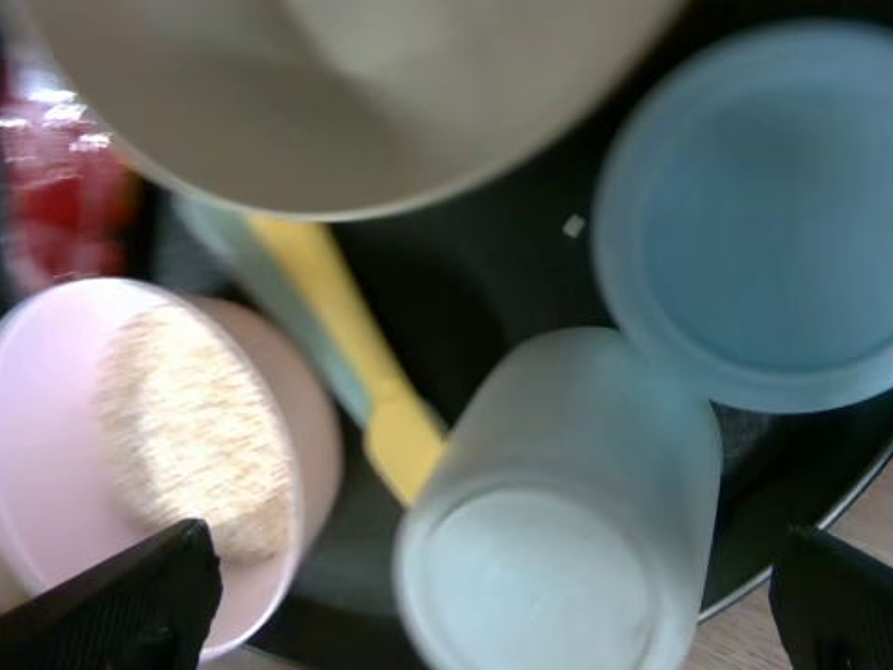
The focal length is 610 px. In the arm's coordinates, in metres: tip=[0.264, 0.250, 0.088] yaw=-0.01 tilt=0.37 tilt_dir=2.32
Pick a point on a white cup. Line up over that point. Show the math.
White cup: pixel (555, 503)
Going straight down, the gripper lands at: (512, 519)
Gap right in the image ≈ 0.007 m
Gap up in the image ≈ 0.004 m
Image right, in the arm's axes = (cos(yaw), sin(yaw)) = (cos(-0.01), sin(-0.01)) = (1.000, -0.010)
Image up, in the arm's axes = (-sin(yaw), cos(yaw)) = (0.010, 1.000)
Move = gap right × image right + gap up × image up = 0.007 × (1.000, -0.010) + 0.004 × (0.010, 1.000) = (0.007, 0.004) m
Target = tip + move = (0.264, 0.250) + (0.007, 0.004) = (0.271, 0.254) m
Length of the move = √(0.007² + 0.004²) = 0.008 m
Already lined up (within 0.02 m)? 0.008 < 0.02, so yes
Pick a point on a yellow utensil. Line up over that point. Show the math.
Yellow utensil: pixel (352, 335)
Going straight down, the gripper lands at: (512, 519)
Gap right in the image ≈ -0.073 m
Gap up in the image ≈ 0.017 m
Image right, in the arm's axes = (cos(yaw), sin(yaw)) = (cos(-0.01), sin(-0.01)) = (1.000, -0.010)
Image up, in the arm's axes = (-sin(yaw), cos(yaw)) = (0.010, 1.000)
Move = gap right × image right + gap up × image up = -0.073 × (1.000, -0.010) + 0.017 × (0.010, 1.000) = (-0.073, 0.018) m
Target = tip + move = (0.264, 0.250) + (-0.073, 0.018) = (0.191, 0.268) m
Length of the move = √((-0.073)² + 0.018²) = 0.075 m
Already lined up (within 0.02 m)? 0.075 ≥ 0.02, so no
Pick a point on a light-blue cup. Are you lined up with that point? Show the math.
Light-blue cup: pixel (806, 213)
Going straight down, the gripper lands at: (512, 519)
Gap right in the image ≈ 0.042 m
Gap up in the image ≈ 0.053 m
Image right, in the arm's axes = (cos(yaw), sin(yaw)) = (cos(-0.01), sin(-0.01)) = (1.000, -0.010)
Image up, in the arm's axes = (-sin(yaw), cos(yaw)) = (0.010, 1.000)
Move = gap right × image right + gap up × image up = 0.042 × (1.000, -0.010) + 0.053 × (0.010, 1.000) = (0.043, 0.053) m
Target = tip + move = (0.264, 0.250) + (0.043, 0.053) = (0.307, 0.303) m
Length of the move = √(0.043² + 0.053²) = 0.068 m
Lined up (within 0.02 m)? 0.068 ≥ 0.02, so no
